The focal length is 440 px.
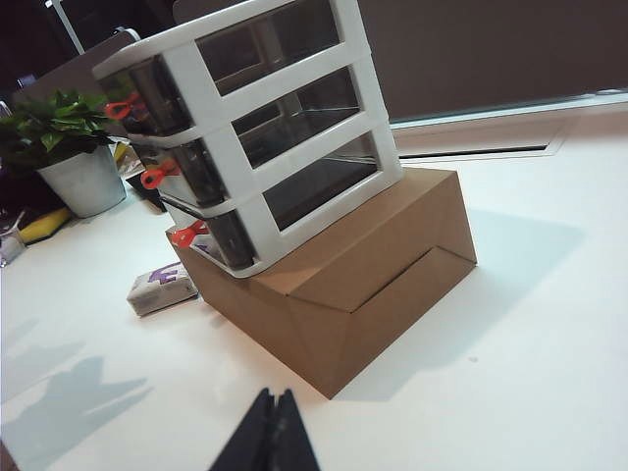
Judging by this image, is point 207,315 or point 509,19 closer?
point 207,315

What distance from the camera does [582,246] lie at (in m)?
0.356

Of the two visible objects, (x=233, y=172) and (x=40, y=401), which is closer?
(x=233, y=172)

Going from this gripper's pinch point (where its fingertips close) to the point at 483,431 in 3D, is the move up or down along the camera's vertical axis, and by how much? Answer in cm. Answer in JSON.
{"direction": "down", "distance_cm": 7.3}

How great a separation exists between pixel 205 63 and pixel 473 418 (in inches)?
10.34

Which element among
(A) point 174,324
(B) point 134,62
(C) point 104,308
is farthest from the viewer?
(C) point 104,308

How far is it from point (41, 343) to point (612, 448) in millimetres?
576

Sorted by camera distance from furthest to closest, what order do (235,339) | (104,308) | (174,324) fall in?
(104,308)
(174,324)
(235,339)

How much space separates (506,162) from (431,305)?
0.265m

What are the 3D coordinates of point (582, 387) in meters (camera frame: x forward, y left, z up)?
(0.253, -0.148, -0.087)

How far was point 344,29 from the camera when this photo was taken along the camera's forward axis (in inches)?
12.21

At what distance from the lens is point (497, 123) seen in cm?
65.7

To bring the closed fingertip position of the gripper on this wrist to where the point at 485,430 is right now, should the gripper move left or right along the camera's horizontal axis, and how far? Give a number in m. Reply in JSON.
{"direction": "right", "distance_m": 0.102}

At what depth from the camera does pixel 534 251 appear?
37.2cm

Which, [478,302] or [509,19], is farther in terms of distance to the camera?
[509,19]

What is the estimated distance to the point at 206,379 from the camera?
375 mm

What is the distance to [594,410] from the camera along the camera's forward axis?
23.9 cm

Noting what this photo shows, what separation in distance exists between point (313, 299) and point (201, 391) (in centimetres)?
14.9

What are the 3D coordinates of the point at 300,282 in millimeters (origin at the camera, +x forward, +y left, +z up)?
(281, 12, -30)

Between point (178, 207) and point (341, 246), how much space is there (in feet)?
0.457

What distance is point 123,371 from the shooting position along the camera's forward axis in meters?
0.428

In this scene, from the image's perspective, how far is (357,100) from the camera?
334 mm

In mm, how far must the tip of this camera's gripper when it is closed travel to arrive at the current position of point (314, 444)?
209

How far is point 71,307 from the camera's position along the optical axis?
60.3 cm

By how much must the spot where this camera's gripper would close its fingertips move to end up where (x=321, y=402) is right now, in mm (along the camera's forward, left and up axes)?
(213, -10, -80)

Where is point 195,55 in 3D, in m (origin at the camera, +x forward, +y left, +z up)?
(0.259, 0.072, 0.103)

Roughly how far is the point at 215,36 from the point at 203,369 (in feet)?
0.876
